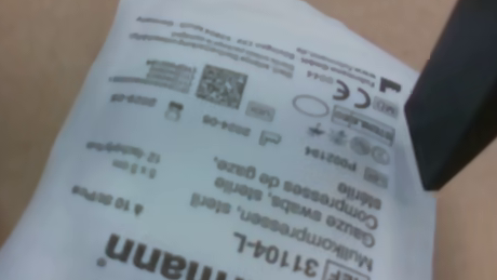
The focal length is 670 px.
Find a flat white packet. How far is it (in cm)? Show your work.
Position in the image: (229, 236)
Edge pixels: (57, 140), (431, 268)
Size in pixels = sqrt((431 - 57)^2 + (268 - 140)^2) = 395 px
Actual size ≈ 7.0 cm
Distance from the camera = focal length * actual size / size in pixels = 670 * 7.0 / 395 = 11.9 cm
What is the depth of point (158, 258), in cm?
10.8
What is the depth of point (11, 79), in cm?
15.2
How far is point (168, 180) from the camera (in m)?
0.115
